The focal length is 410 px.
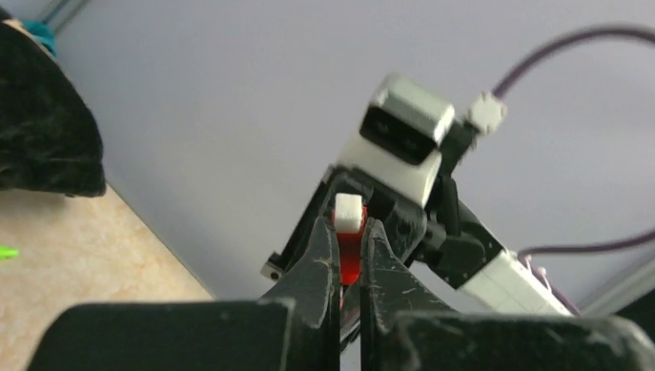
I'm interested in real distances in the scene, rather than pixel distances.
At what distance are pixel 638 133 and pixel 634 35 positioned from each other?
0.537 feet

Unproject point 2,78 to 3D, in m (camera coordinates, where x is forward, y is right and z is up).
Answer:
(0.394, -0.300, 0.099)

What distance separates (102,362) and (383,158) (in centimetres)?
21.1

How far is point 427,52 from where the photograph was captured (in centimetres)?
69.0

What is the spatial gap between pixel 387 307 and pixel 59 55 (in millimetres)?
903

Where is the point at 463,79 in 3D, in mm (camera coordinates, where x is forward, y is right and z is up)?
(689, 235, 182)

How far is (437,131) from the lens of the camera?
0.677 feet

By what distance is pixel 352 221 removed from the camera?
133 millimetres

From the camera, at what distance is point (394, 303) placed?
2.97 inches

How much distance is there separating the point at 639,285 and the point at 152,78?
37.83 inches

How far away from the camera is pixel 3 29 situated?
0.419 m

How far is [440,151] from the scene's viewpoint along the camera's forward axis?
23.0 cm

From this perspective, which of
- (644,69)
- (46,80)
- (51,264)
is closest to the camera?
(46,80)

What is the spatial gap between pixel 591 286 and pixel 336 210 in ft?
2.578

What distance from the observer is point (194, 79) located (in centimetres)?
75.3

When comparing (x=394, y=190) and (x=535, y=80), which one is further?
(x=535, y=80)

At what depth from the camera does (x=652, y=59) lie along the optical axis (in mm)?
641

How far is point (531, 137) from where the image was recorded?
2.268ft

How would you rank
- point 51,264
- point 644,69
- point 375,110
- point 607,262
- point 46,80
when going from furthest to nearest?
point 607,262 → point 644,69 → point 51,264 → point 46,80 → point 375,110

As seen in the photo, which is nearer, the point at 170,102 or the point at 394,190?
the point at 394,190

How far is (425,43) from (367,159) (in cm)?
52.3

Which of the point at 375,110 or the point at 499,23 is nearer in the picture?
the point at 375,110

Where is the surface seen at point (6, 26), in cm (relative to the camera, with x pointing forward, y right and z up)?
(42.7, -32.3, 16.1)
